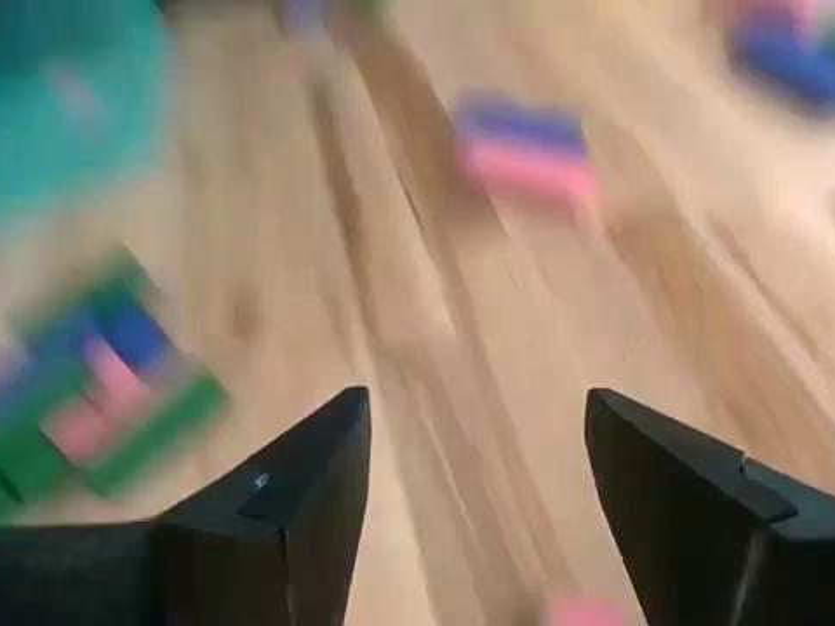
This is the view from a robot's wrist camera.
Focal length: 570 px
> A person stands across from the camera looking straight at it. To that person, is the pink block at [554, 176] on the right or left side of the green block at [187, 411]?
left
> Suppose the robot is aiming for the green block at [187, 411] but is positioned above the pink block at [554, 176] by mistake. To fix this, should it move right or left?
left
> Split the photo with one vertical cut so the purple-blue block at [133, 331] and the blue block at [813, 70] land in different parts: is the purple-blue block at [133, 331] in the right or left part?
left
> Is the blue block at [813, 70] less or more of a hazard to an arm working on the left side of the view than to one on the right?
less
